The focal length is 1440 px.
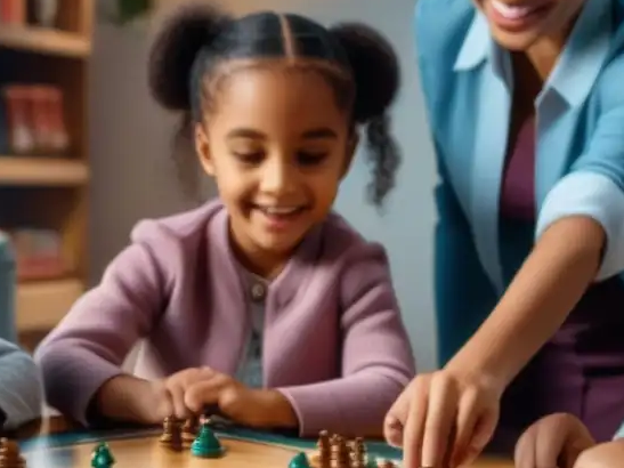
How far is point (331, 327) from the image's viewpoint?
1470 millimetres

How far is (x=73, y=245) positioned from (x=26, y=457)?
371cm

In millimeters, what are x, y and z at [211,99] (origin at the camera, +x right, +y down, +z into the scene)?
(-106, -142, 1523)

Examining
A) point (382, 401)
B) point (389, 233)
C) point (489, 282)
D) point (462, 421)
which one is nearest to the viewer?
point (462, 421)

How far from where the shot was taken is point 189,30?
63.6 inches

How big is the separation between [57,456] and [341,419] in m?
0.30

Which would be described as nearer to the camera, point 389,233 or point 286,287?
point 286,287

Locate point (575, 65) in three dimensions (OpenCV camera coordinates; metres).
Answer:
(0.27, -0.17, 1.48)

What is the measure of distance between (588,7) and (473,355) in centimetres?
54

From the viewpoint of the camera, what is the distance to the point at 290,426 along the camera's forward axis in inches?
51.5

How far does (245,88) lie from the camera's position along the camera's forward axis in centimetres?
147

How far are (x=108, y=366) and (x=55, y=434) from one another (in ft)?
0.41

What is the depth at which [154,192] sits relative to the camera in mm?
5195

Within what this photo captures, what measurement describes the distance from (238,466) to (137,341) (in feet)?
1.49

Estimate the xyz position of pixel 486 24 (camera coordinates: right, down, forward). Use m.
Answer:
(0.19, -0.23, 1.57)

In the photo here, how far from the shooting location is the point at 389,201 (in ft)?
15.2

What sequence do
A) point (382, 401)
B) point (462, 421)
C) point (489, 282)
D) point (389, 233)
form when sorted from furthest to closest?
point (389, 233) > point (489, 282) > point (382, 401) > point (462, 421)

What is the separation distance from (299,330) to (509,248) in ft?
0.93

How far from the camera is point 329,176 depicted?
1462mm

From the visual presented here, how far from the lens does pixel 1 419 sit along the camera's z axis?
1255 mm

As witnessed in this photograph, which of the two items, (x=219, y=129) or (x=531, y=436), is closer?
(x=531, y=436)

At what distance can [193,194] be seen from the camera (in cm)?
181

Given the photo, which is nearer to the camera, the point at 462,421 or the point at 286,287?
the point at 462,421
